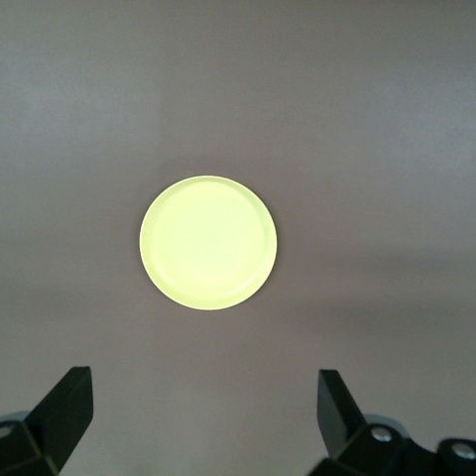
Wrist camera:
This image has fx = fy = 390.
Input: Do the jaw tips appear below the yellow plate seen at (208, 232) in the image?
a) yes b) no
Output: a
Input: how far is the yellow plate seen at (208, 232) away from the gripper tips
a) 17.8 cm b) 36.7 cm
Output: b
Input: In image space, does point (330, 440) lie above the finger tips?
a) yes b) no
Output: b
